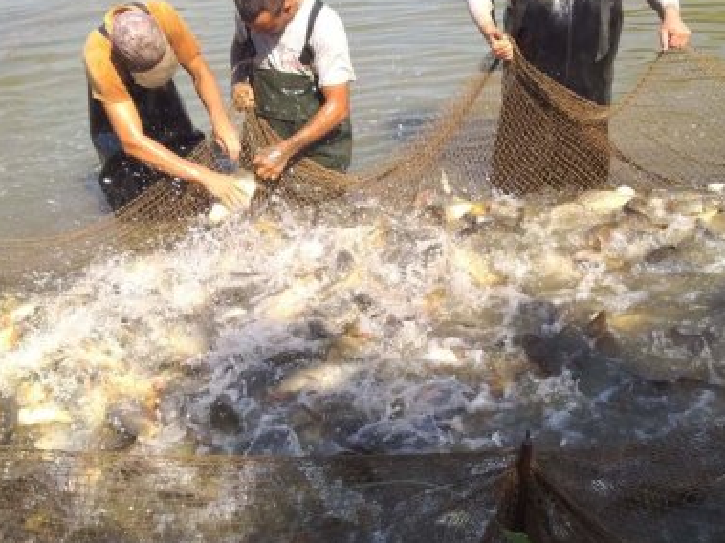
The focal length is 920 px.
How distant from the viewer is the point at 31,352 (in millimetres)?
5236

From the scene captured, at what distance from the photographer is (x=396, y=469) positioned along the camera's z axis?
295cm

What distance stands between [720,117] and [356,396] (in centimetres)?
451

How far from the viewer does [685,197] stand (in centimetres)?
617

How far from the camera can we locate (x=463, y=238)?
599 centimetres

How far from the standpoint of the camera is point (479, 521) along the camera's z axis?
9.83 feet

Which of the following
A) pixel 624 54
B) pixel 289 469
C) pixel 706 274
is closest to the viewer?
pixel 289 469

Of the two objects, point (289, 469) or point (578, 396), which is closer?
point (289, 469)

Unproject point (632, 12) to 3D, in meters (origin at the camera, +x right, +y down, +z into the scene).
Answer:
(3.06, -2.93, 10.34)

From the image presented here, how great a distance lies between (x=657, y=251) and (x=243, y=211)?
8.38 feet

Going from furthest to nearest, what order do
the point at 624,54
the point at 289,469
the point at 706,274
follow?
the point at 624,54
the point at 706,274
the point at 289,469

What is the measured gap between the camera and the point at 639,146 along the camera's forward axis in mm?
7099

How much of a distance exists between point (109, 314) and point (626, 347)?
3035 millimetres

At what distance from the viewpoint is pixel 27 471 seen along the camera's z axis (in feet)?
10.8

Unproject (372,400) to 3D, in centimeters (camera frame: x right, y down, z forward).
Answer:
(5, 65, 459)

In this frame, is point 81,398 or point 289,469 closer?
point 289,469

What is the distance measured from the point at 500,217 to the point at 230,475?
3484mm

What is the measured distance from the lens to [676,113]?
7581mm

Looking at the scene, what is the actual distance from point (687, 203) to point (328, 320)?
2.63 m

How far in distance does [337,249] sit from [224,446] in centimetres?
179

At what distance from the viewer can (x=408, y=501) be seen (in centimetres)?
302

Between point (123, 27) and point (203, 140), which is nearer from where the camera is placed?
point (123, 27)

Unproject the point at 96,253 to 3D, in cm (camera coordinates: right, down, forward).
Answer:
(-172, -11, 608)
